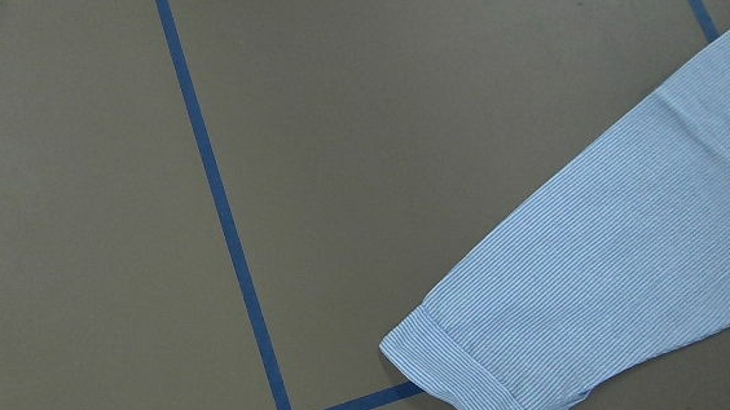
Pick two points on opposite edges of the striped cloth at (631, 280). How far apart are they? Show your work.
True size ≈ 14.9 cm
Edges: (547, 182), (686, 344)
Size in the image = √((686 - 547)² + (344 - 182)²) = 213 px
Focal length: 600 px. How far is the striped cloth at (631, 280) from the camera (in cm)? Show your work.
Depth = focal length · true size / size in the image = 600 · 14.9 / 213 = 42.0 cm
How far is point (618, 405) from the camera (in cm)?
42.0
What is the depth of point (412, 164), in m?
0.457
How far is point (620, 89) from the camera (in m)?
0.461
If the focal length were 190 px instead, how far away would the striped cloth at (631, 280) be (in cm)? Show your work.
Depth = focal length · true size / size in the image = 190 · 14.9 / 213 = 13.3 cm
